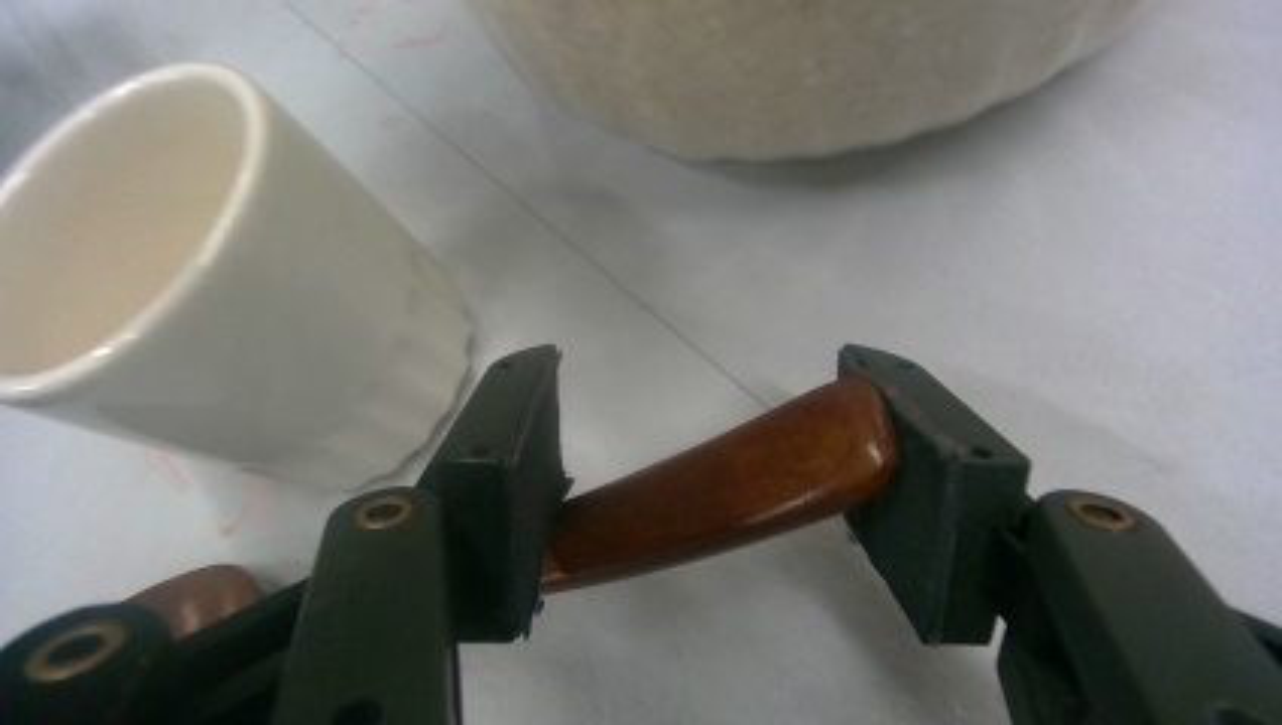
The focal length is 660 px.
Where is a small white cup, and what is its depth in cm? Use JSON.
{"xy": [234, 315], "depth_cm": 9.6}
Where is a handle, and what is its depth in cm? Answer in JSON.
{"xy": [802, 460], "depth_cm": 8.1}
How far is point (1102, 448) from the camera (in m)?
0.11
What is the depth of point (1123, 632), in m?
0.05
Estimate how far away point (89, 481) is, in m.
0.18
